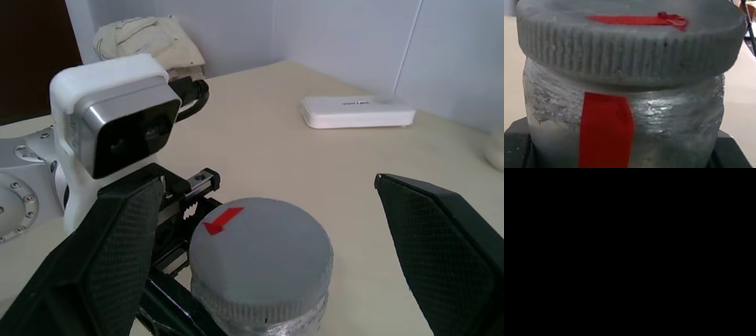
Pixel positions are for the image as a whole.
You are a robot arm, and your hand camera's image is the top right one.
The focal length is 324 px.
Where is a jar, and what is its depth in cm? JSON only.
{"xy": [618, 151], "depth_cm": 5.9}
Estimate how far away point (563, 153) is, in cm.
6.5
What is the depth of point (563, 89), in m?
0.06
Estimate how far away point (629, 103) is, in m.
0.06
